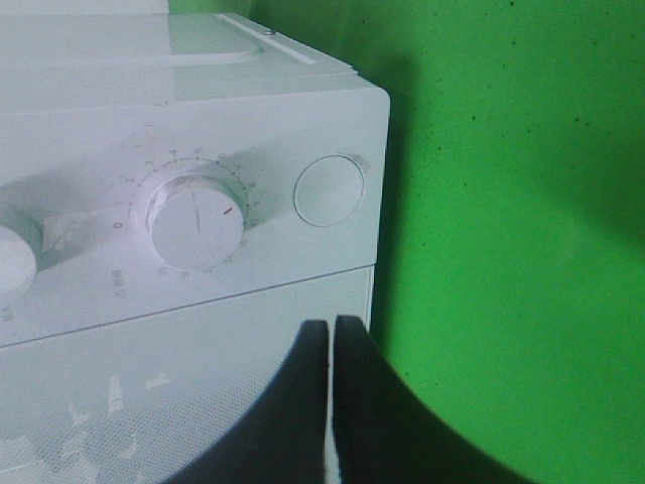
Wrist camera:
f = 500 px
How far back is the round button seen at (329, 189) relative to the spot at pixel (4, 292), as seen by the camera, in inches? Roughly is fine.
2 inches
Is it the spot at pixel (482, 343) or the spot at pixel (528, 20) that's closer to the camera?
The spot at pixel (528, 20)
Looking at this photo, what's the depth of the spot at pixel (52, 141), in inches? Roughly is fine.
7 inches
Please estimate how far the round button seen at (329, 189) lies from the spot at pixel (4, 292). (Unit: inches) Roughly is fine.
5 inches
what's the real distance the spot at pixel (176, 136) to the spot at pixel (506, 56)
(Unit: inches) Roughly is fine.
5 inches
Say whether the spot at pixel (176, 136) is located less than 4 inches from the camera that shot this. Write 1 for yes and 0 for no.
0
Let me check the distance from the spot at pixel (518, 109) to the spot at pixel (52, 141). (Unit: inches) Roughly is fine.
7 inches
